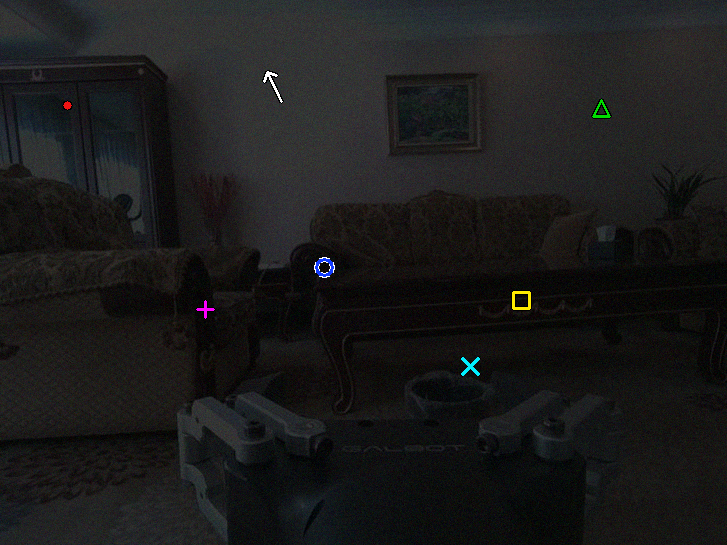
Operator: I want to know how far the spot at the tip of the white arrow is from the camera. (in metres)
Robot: 3.61
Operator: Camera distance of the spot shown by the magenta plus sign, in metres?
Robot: 1.58
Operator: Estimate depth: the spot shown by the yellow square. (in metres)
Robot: 1.71
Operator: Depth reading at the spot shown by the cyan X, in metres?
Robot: 2.23
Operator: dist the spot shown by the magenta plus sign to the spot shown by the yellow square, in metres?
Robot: 1.17
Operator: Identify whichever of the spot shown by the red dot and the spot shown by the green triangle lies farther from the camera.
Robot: spot shown by the green triangle
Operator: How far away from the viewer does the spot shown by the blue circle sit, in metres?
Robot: 2.86
